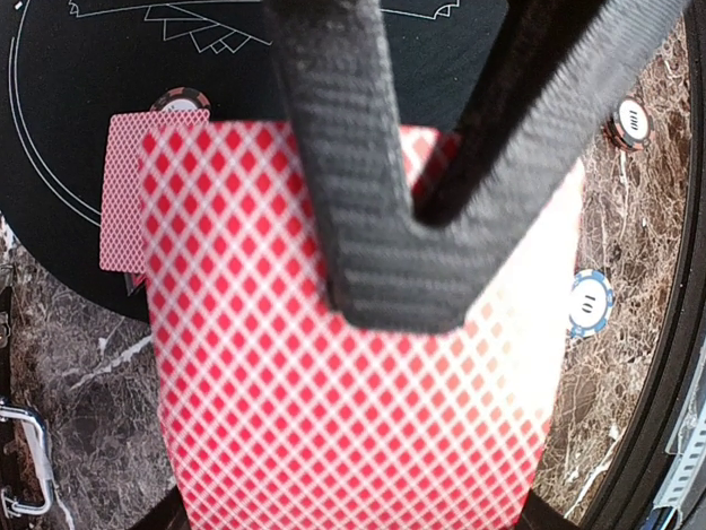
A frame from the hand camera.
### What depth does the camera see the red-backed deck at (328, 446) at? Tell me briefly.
I'd say 5.5 cm.

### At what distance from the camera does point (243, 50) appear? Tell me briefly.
Close to 19.3 cm.

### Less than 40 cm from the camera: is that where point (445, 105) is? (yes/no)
yes

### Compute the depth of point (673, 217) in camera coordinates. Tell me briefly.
20.7 cm, roughly.

